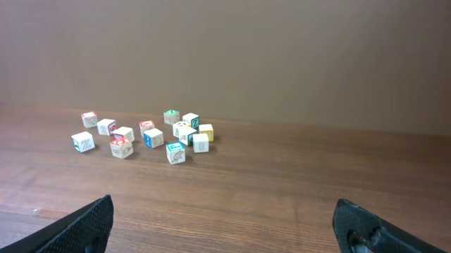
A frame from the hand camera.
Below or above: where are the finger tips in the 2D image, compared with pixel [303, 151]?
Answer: below
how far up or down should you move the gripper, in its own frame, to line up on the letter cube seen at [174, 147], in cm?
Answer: down by 14.7 cm
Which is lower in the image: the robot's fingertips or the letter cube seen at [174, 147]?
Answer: the robot's fingertips
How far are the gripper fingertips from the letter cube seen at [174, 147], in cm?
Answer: 35.2 cm
